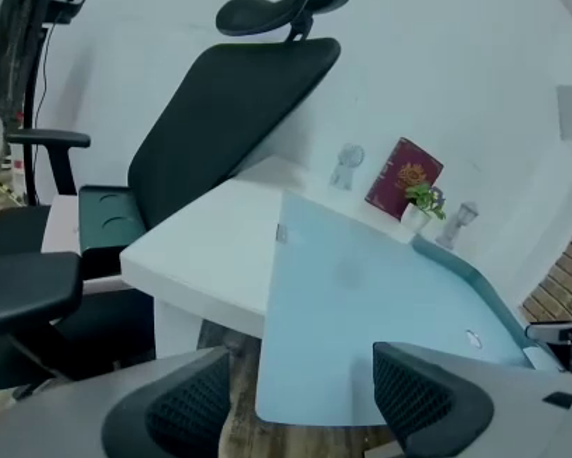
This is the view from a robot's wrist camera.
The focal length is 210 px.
Pixel 300,119: more than 90 centimeters from the lens or not? (Y/N) Answer: N
Does the camera see pixel 300,93 at a greater distance than pixel 185,84? (Y/N) Answer: N
Pixel 300,93 from pixel 302,88, distance? Reply in plain English. Answer: 0.6 centimeters or so.
pixel 192,355 vs pixel 218,170, which is further away
Reply in plain English. Answer: Farther: pixel 218,170
Say whether pixel 346,86 is located less than 30 centimeters from the camera that shot this. (Y/N) Answer: N
Depth to pixel 302,88, please. Reply in plain English. Answer: Somewhere near 22.9 centimeters.
